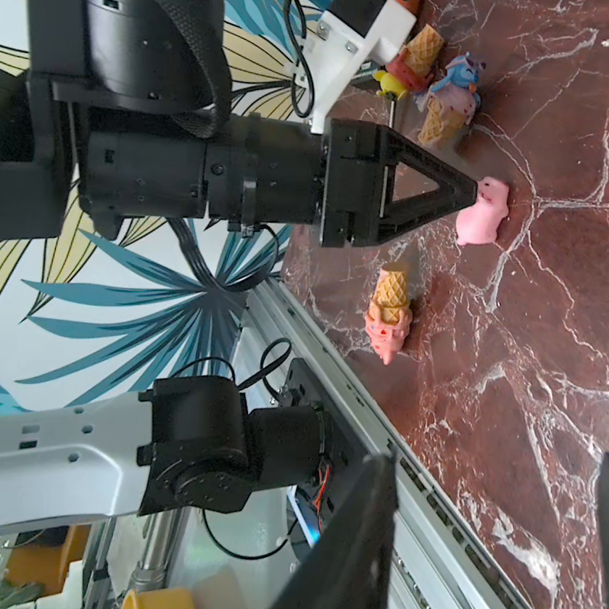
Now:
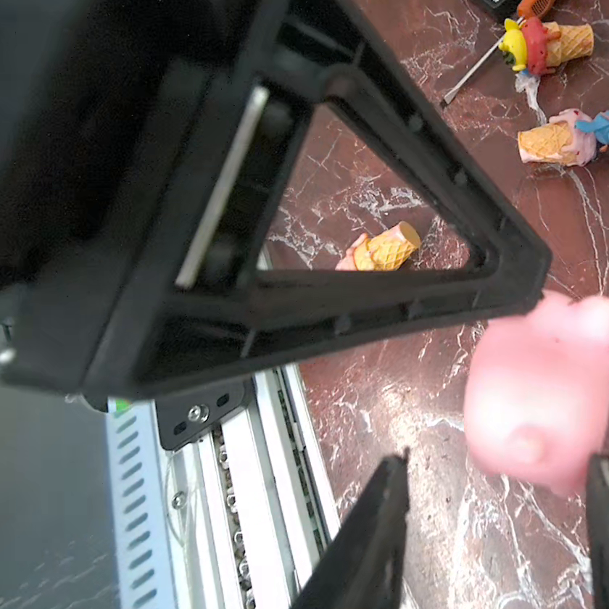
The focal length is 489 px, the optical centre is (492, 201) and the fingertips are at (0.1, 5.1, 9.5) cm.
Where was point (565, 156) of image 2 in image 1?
[450, 117]
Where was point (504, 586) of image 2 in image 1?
[586, 471]
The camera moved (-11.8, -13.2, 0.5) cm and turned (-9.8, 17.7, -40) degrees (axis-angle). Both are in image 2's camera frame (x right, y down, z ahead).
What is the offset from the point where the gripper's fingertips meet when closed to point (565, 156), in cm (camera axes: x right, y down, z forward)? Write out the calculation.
Same point in image 1: (450, 117)
Lens distortion: small
Without the rotation = (450, 117) rotated by (9.8, -17.7, 40) degrees = (399, -36)
Disparity in y = -36 - 156 = -192 px
Pixels from centre = -36 - 201 = -237 px
Depth = (focal length · move down - pixels from centre · move ahead) / disparity = (489 · (-13.2) - (-237) · 0.5) / (-192) = (-6454.8 - (-118.5)) / (-192) = -6336.3 / (-192) = 33.0 cm
Right of the camera ≈ 4.9 cm
Down from the camera ≈ -2.8 cm
From the fingertips = (right, down, depth) - fingertips = (4.9, -2.8, 33.0) - (0.1, 5.1, 9.5) = (4.8, -7.9, 23.5) cm
Is that point where the fingertips would close? no
